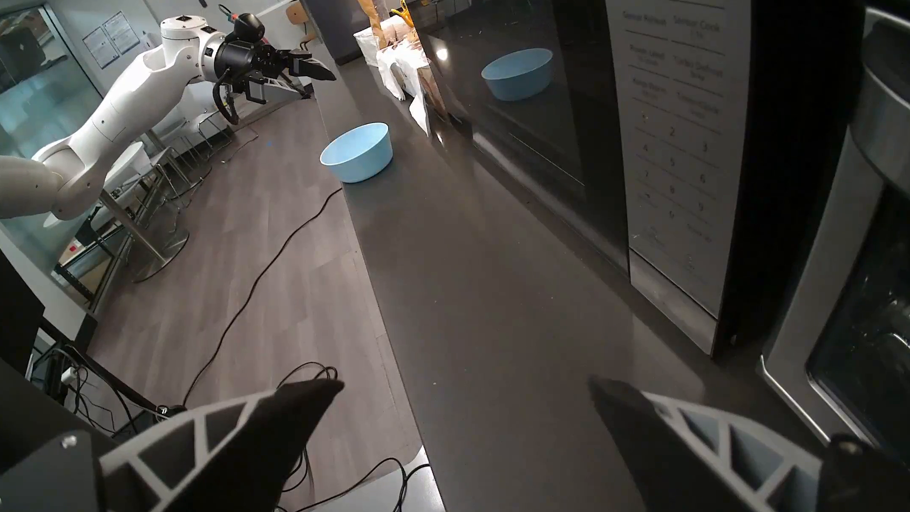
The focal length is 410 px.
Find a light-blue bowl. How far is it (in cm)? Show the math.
Position in the image: (519, 75)
Opposite edges: (513, 52), (527, 97)
Apparent span = sqrt((527 - 513)^2 + (97 - 52)^2) = 47 px
Physical span ≈ 3.7 cm
Distance from the camera = focal length * physical span / apparent span = 410 * 3.7 / 47 = 32.3 cm
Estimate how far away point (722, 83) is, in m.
0.149
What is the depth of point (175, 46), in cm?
58.1
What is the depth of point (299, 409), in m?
0.095
